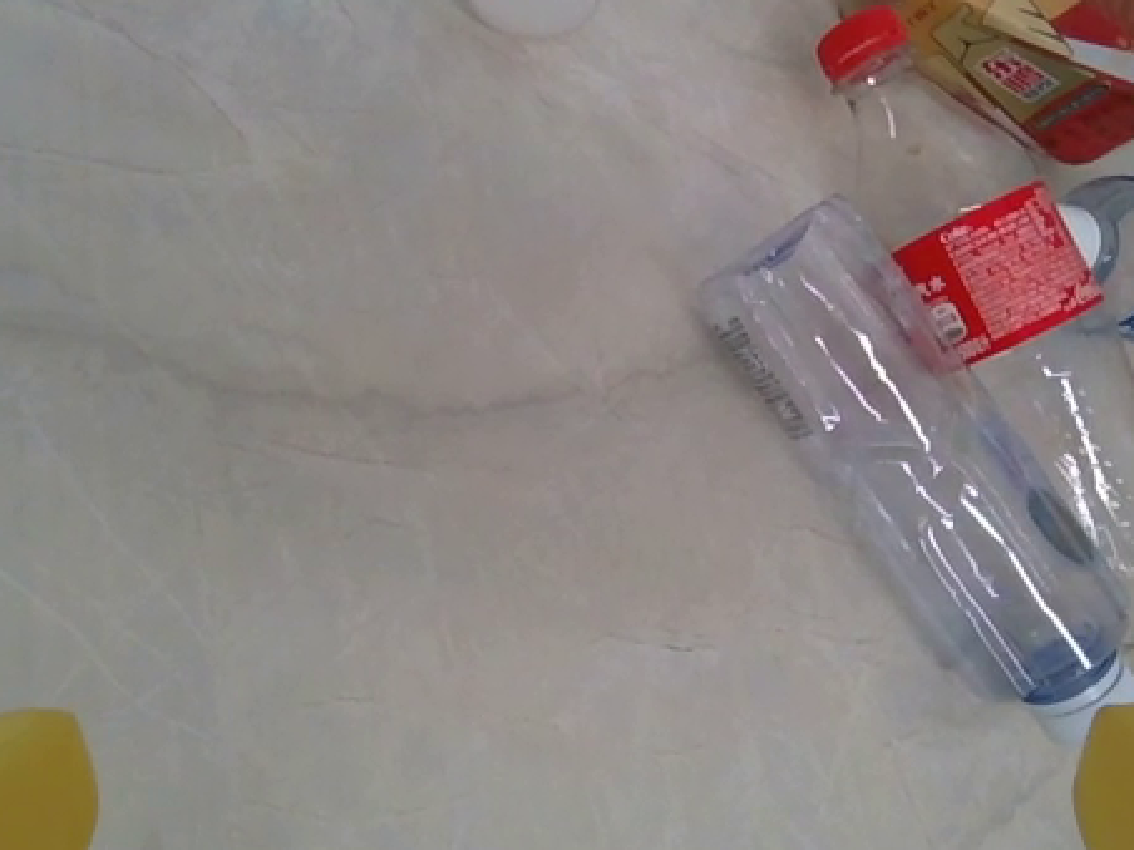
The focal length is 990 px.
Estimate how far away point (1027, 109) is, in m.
0.41
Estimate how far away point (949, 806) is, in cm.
29.9
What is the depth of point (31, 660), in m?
0.19
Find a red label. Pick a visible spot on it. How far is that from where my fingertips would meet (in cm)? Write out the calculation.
Where the fingertips would meet: at (583, 761), depth: about 9.3 cm
Red label: at (999, 274), depth: about 31.4 cm
Ahead = object depth - fingertip depth = 31.4 - 9.3 = 22.1 cm
Right of the fingertips: about 13.5 cm
Down from the fingertips: about -7.2 cm
Distance = sqrt(ahead^2 + right^2 + down^2) = sqrt(22.1^2 + 13.5^2 + (-7.2)^2) = 26.9 cm
